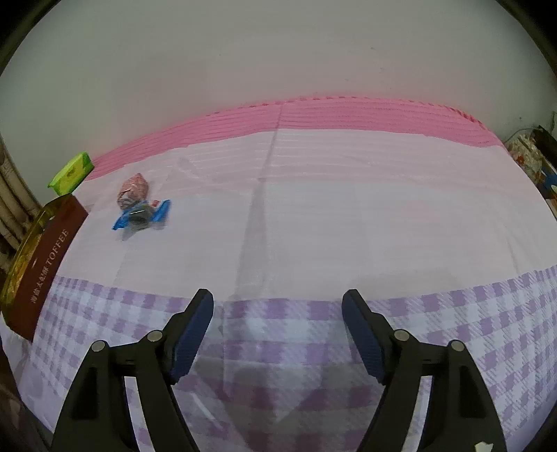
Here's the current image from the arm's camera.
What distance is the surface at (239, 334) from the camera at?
0.117 metres, roughly.
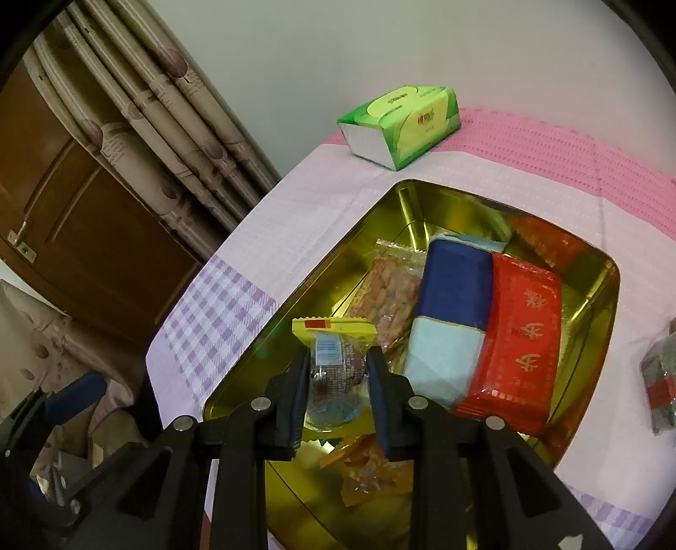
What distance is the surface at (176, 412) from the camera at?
0.223 metres, roughly.
